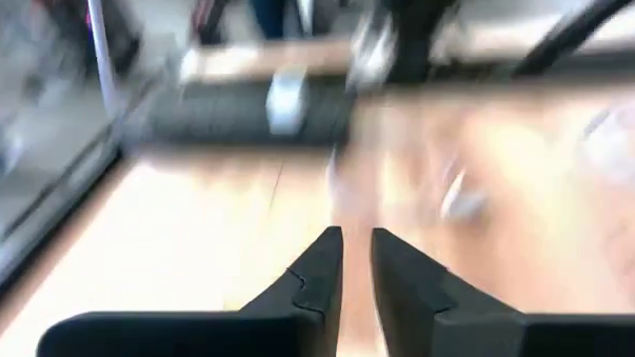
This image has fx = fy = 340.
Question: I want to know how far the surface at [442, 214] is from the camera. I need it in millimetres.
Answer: The surface at [442, 214] sits about 286 mm away.

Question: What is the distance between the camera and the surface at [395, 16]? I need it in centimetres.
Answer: Depth: 36.9 cm.

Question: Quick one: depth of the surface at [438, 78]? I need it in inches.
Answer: Maybe 17.1 in.

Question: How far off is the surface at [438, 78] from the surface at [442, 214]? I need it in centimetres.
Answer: The distance is about 22.4 cm.

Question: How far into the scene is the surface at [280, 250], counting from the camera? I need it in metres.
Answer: Roughly 0.288 m.

